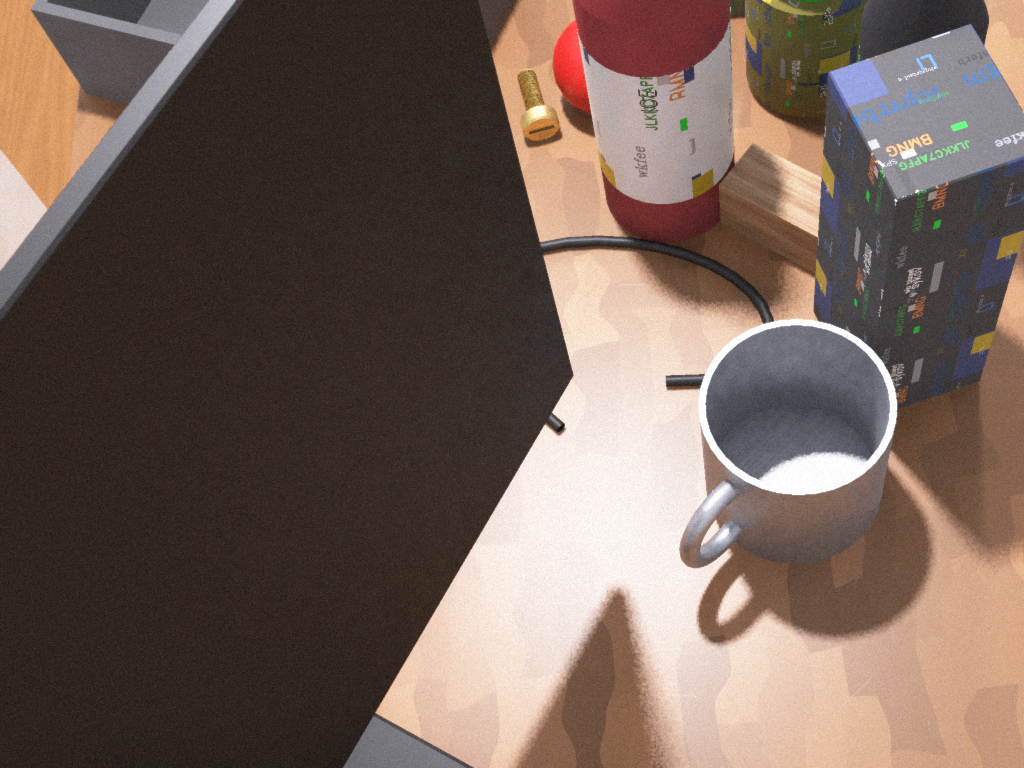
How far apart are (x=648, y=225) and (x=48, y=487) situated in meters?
0.530

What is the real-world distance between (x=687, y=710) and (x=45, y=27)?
56.4 centimetres

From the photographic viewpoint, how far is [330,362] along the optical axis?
438 millimetres

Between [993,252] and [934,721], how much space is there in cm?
22.5

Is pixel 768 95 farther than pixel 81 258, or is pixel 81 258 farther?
pixel 768 95

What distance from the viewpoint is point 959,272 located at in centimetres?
65.1

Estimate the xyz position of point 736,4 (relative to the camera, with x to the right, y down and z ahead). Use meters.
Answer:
(0.138, -0.233, 0.890)

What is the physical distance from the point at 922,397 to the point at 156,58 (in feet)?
1.603

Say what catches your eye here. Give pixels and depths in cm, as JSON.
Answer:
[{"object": "block", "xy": [773, 204], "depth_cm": 79.0}, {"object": "mug", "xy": [791, 436], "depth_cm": 76.4}]

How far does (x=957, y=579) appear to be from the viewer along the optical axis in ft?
2.362

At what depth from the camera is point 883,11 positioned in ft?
2.262

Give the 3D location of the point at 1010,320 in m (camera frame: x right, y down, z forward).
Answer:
(0.268, -0.034, 0.779)

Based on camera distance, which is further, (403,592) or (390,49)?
(403,592)

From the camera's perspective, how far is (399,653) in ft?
1.937

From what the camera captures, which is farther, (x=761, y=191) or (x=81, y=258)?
(x=761, y=191)

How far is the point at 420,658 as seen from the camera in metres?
0.744

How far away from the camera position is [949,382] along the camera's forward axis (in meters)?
0.754

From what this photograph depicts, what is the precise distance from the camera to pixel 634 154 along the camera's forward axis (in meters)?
0.763
